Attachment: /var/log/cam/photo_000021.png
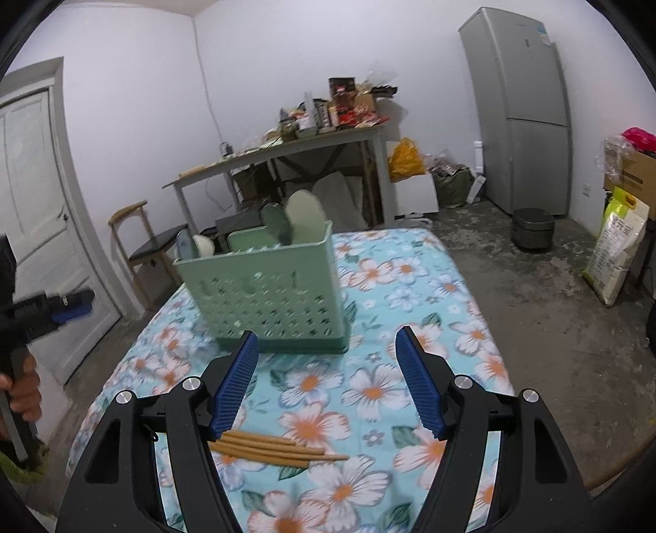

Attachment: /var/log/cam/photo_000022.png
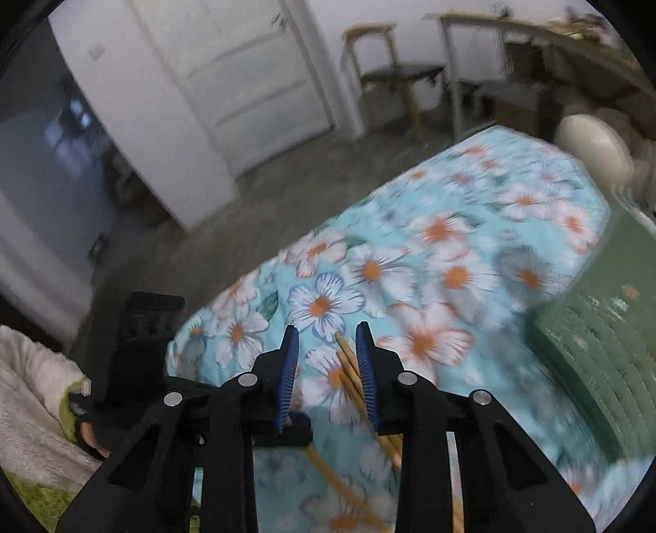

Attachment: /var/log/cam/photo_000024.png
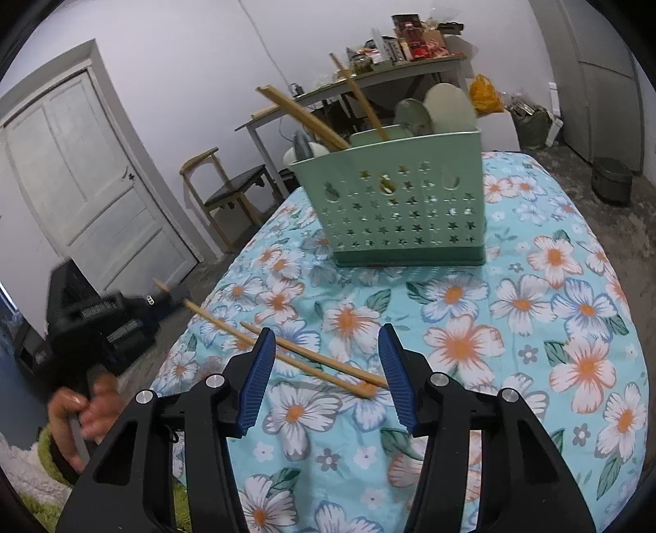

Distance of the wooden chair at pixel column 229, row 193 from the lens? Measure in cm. Approximately 133.7 centimetres.
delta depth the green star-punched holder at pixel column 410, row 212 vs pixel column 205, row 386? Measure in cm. That's about 15.8 centimetres.
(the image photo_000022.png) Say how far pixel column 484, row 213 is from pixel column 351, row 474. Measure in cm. Straight line: 25.0 centimetres.
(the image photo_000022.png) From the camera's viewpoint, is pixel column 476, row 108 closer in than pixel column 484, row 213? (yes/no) No.
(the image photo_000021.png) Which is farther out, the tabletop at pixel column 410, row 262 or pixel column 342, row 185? Looks like pixel column 342, row 185.
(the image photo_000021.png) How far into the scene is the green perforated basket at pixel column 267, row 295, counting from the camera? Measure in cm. 25.7 centimetres.
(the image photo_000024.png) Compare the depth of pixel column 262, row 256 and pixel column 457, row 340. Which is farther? Pixel column 262, row 256 is the more distant one.
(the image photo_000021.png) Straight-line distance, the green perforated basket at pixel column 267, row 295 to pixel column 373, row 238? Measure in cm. 26.8 centimetres or so.
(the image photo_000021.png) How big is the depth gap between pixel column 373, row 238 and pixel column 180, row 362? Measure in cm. Pixel column 373, row 238 is farther by 16.5 centimetres.
